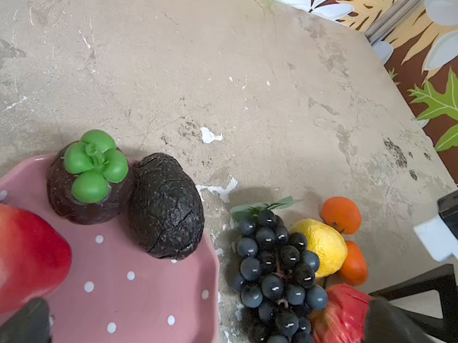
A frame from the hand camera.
### Moving right, would the gripper be retreating from the pink dotted fruit bowl near column 135, row 305?
yes

### From the gripper's fingertips, which is farther away: the lemon or the green-topped mangosteen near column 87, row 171?
the lemon

### For moving the pink dotted fruit bowl near column 135, row 305 to the green-topped mangosteen, state the direction in the image: up or down.
up

